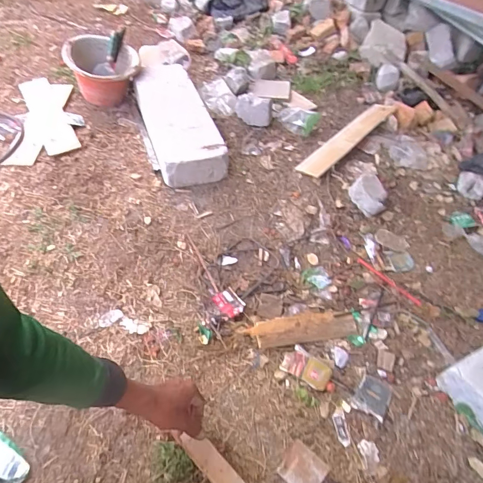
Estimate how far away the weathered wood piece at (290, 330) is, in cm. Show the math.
Opposite edges: (238, 334), (353, 318)
Real size ≈ 27.3 cm
Size in pixels = sqrt((353 - 238)^2 + (334 - 318)^2) = 116 px
Focal length ≈ 370 px
Distance from the camera = focal length * real size / size in pixels = 370 * 27.3 / 116 = 87.1 cm
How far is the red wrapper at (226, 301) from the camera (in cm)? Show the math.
Opposite edges: (216, 293), (239, 315)
Real size ≈ 7.7 cm
Size in pixels = sqrt((239 - 216)^2 + (315 - 293)^2) = 32 px
Distance from the camera = focal length * real size / size in pixels = 370 * 7.7 / 32 = 89.0 cm
